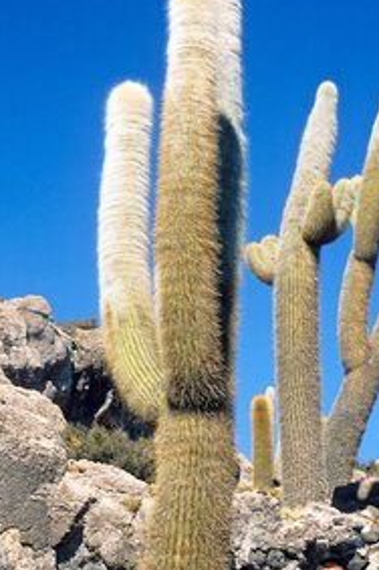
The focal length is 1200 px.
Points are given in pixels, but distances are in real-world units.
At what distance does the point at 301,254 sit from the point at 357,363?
7.44 feet

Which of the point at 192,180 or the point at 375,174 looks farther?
the point at 375,174

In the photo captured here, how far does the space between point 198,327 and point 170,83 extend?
69.2 inches

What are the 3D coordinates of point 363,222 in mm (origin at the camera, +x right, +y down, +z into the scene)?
(2523, -902, 17439)

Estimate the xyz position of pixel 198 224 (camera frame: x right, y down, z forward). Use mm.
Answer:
(61, -393, 7922)

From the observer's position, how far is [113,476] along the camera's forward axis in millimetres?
11526

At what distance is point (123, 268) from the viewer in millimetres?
9774

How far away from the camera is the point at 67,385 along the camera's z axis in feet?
70.7

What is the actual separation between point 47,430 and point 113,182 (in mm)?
2642

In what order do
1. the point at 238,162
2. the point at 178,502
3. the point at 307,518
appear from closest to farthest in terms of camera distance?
the point at 178,502, the point at 238,162, the point at 307,518

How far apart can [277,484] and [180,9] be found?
1188 cm

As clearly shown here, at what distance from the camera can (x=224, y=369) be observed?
26.0 ft

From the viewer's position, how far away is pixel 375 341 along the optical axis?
56.7 feet

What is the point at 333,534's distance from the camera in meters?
12.7

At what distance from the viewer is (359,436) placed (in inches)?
668

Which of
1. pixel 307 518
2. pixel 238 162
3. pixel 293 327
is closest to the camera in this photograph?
pixel 238 162

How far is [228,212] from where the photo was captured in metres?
8.61

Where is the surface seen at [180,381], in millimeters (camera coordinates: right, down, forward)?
(-58, 618, 7671)

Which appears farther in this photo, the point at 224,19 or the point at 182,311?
the point at 224,19

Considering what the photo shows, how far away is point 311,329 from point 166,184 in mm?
7977

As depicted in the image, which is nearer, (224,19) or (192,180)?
(192,180)

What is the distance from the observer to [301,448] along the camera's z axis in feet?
49.6

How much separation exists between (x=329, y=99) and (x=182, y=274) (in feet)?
29.3
